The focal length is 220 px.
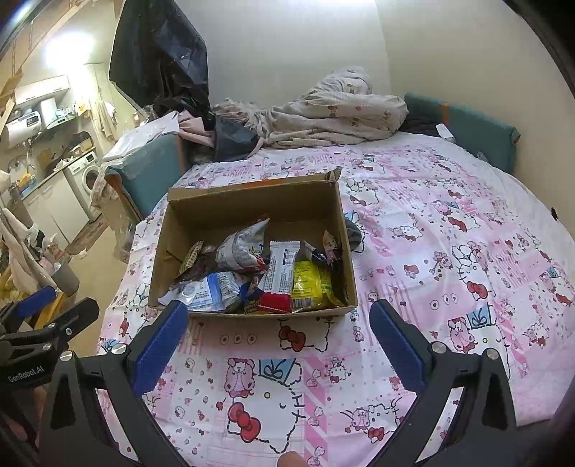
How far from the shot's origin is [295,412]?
21.1 cm

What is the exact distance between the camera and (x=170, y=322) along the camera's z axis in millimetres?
92

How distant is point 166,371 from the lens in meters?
0.264

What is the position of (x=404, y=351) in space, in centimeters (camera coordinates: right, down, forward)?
(5.1, 4.5, 7.0)

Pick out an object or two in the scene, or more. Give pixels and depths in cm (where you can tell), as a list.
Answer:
- grey bag [244, 246]: 32.4 cm
- teal cushion [467, 126]
- yellow packet [311, 286]: 29.2 cm
- crumpled duvet [331, 111]: 89.3 cm
- open cardboard box [252, 201]: 35.4 cm

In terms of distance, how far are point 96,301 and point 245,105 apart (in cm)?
160.9

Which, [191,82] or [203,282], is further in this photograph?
[191,82]

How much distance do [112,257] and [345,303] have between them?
1.787m

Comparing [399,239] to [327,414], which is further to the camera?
[399,239]

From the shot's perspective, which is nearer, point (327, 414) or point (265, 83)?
point (327, 414)

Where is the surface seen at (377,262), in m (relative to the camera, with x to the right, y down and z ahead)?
(0.175, 0.042, 0.362)

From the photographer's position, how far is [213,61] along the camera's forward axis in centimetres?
121.0

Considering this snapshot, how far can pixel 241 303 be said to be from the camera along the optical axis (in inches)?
11.49

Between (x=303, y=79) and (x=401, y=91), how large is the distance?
76.1 centimetres

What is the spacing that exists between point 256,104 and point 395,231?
4.777 feet

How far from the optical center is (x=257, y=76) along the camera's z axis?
4.290ft

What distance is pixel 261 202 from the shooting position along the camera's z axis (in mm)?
357

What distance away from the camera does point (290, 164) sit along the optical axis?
2.640ft
